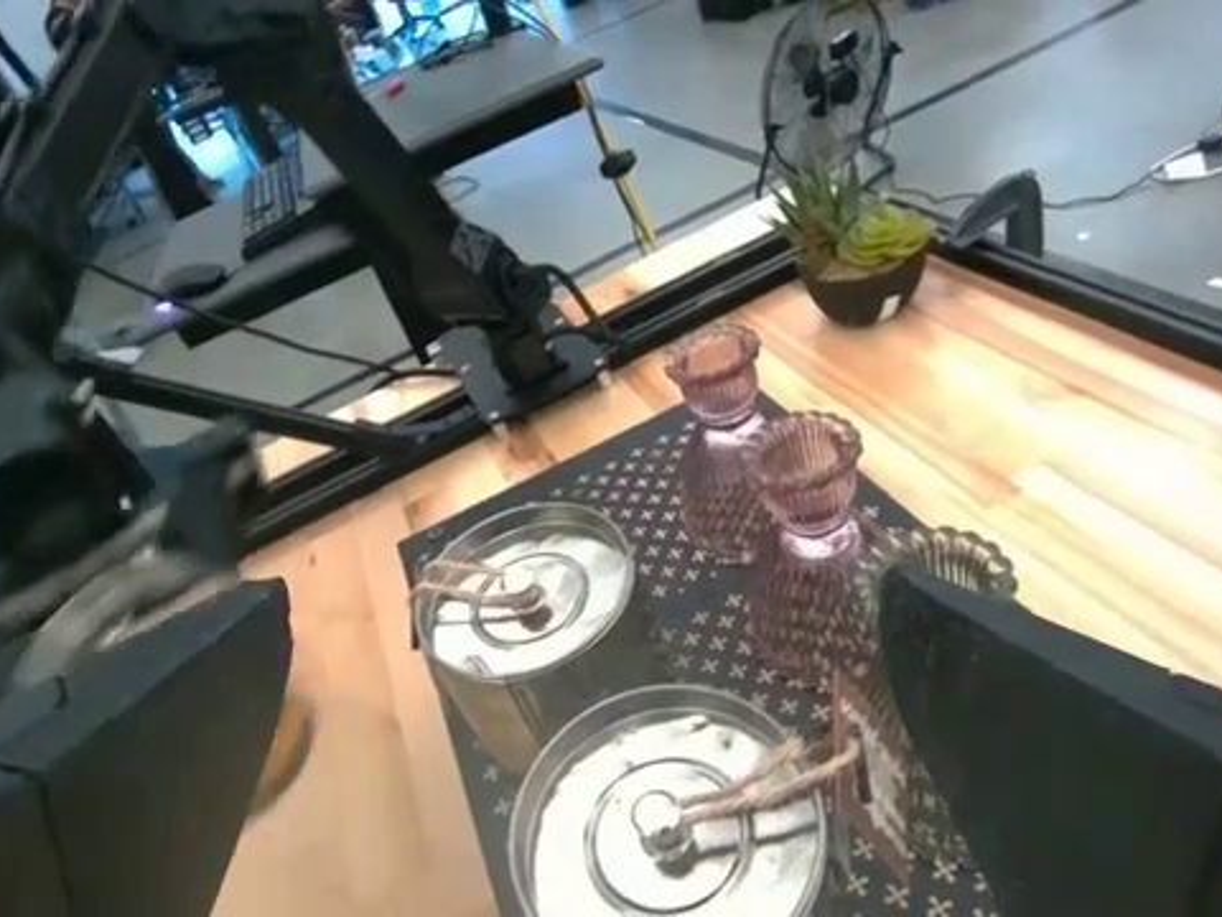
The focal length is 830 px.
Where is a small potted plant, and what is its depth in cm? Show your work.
Pixel: (859, 240)
Opposite edges: (776, 198), (912, 292)
Apparent size = √((912 - 776)² + (292 - 198)²) = 165 px
Real size ≈ 13.9 cm
Distance from the camera = focal length · real size / apparent size = 830 · 13.9 / 165 = 69.9 cm
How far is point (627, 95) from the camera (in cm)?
456.5
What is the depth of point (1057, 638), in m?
0.082
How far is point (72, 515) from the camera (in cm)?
35.5
